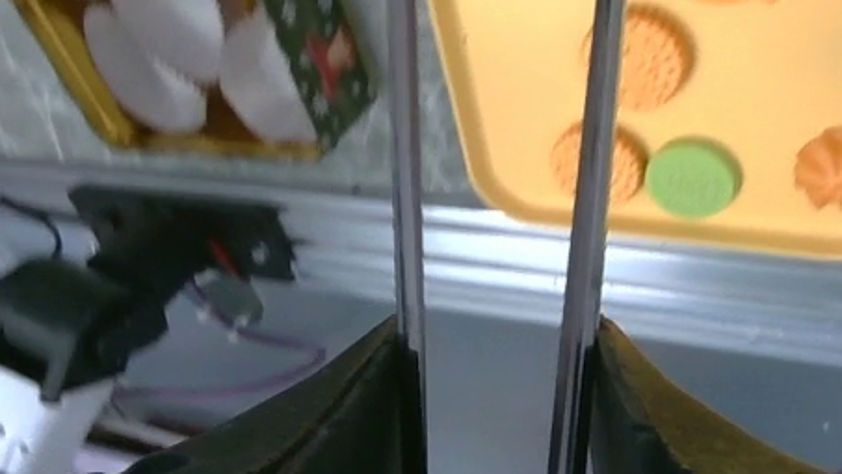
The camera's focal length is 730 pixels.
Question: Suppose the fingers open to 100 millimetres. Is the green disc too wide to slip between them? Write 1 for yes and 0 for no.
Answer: 0

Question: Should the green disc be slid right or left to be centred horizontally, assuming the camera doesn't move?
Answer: left

